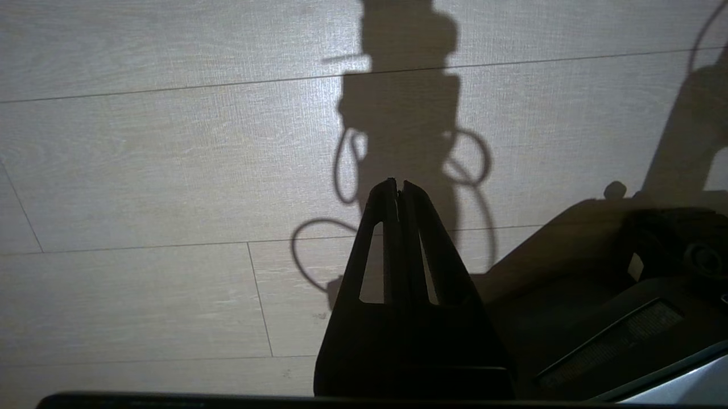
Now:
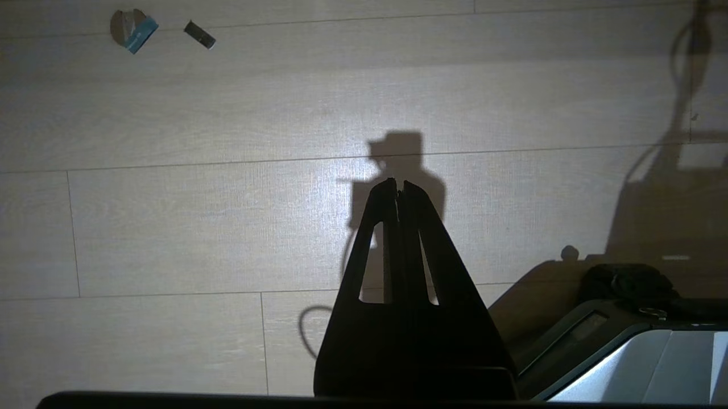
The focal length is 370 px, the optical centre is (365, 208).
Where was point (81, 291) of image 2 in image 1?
[42, 246]
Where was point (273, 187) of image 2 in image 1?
[245, 118]
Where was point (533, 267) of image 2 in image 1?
[569, 207]
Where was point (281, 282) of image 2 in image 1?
[269, 231]
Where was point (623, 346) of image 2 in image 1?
[707, 365]
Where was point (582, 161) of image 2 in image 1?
[654, 72]
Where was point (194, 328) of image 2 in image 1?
[178, 280]
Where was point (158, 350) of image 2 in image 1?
[145, 303]
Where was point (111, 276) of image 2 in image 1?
[72, 230]
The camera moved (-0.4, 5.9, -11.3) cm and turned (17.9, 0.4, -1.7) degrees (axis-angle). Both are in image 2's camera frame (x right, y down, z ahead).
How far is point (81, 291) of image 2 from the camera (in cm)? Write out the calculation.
Same point in image 1: (42, 246)
Lens distortion: small
With the camera's turn undone = (42, 246) rotated by (-17.9, -0.4, 1.7) degrees = (8, 361)
Parallax in x = 8 - 81 = -73 px
Pixels from centre = 8 - 365 = -357 px
Depth = (focal length * move right - pixels from centre * move ahead) / parallax = (370 * (-0.4) - (-357) * (-11.3)) / (-73) = (-148 - 4034.1) / (-73) = -4182.1 / (-73) = 57.3 cm
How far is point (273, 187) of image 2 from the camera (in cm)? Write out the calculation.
Same point in image 1: (245, 118)
Lens distortion: small
With the camera's turn undone = (245, 118) rotated by (-17.9, -0.4, 1.7) degrees = (246, 232)
Parallax in y = 232 - 187 = 45 px
Pixels from centre = 232 - 208 = 24 px
Depth = (focal length * move down - pixels from centre * move ahead) / parallax = (370 * 5.9 - 24 * (-11.3)) / 45 = (2183 - (-271.2)) / 45 = 2454.2 / 45 = 54.5 cm
